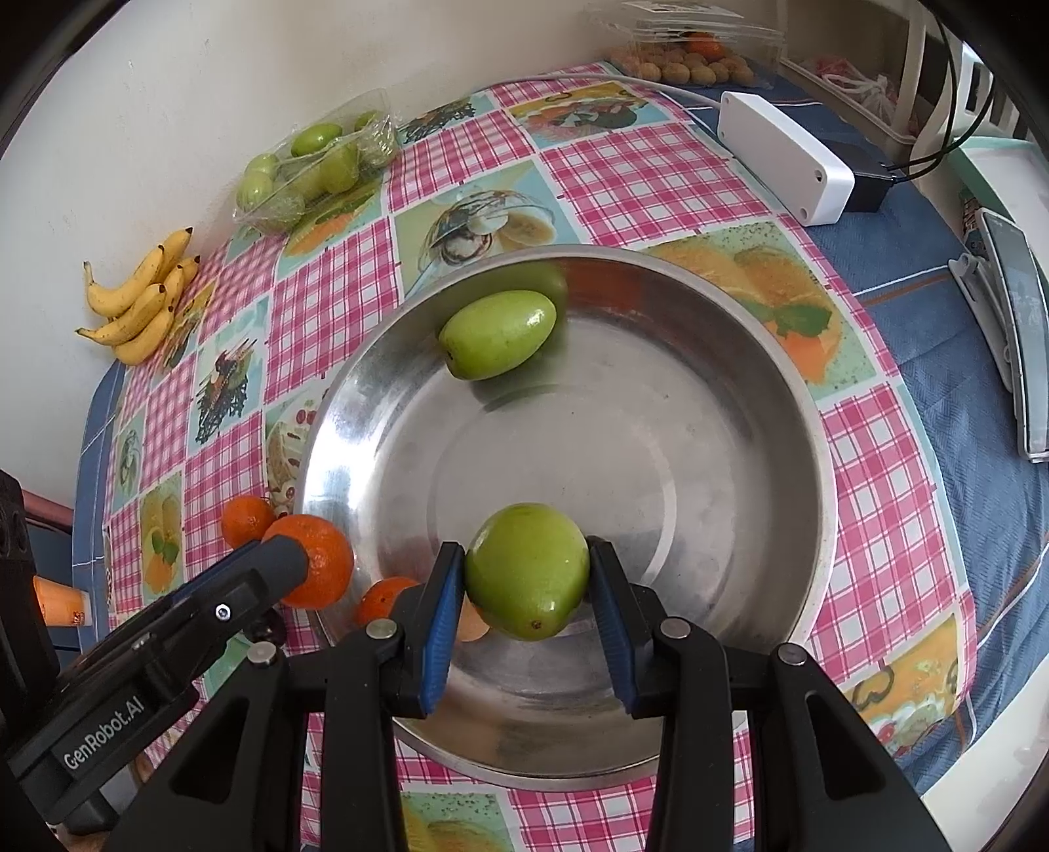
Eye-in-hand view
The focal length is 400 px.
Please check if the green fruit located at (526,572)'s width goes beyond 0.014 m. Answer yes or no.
Yes
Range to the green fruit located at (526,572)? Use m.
0.099 m
